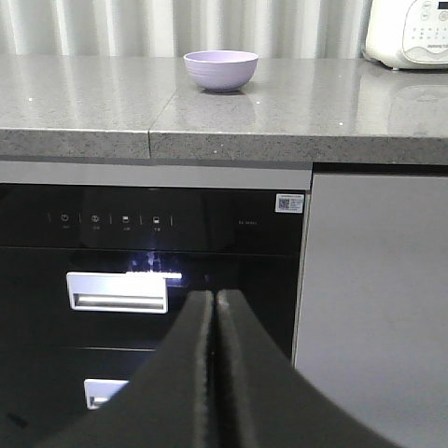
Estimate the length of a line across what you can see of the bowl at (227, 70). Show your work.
Physical size ≈ 11.4 cm
Edges: (188, 70), (254, 70)
Size in the image = 254 − 188 = 66 px
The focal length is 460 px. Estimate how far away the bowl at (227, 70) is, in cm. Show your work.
Distance from the camera = focal length × physical size ÷ size in the image = 460 × 11.4 ÷ 66 = 79.5 cm
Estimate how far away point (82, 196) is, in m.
0.683
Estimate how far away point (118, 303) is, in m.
0.773
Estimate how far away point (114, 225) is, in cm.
70.3
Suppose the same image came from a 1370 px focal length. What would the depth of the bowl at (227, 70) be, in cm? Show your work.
Distance from the camera = focal length × physical size ÷ size in the image = 1370 × 11.4 ÷ 66 = 236.6 cm
